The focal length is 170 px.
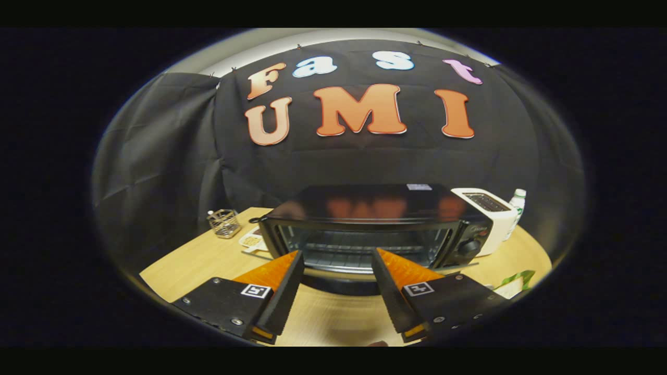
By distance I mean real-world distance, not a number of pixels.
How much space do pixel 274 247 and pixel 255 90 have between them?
82.5cm

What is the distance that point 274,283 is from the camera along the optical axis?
0.295 ft

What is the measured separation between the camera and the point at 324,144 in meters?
0.651

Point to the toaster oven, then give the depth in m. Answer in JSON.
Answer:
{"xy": [375, 229], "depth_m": 0.226}

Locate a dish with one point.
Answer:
(252, 240)

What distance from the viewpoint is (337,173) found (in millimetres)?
692

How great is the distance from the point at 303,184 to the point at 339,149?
0.257 m

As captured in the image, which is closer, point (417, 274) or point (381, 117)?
point (417, 274)

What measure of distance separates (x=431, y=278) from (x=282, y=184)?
0.820 meters

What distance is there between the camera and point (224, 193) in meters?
1.039

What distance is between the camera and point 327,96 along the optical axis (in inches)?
21.58

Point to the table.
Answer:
(197,261)

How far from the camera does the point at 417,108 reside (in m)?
0.488

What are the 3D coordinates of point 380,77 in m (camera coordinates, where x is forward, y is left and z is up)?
(0.463, -0.152, 0.486)

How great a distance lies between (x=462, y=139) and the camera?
1.580ft

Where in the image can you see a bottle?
[517, 203]

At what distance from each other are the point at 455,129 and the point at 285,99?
69.4 cm

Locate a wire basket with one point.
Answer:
(223,222)

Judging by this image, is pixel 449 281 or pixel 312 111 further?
pixel 312 111

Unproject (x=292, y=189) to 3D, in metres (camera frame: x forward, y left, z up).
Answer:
(0.812, 0.225, 0.028)

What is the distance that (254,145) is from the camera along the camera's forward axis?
770mm
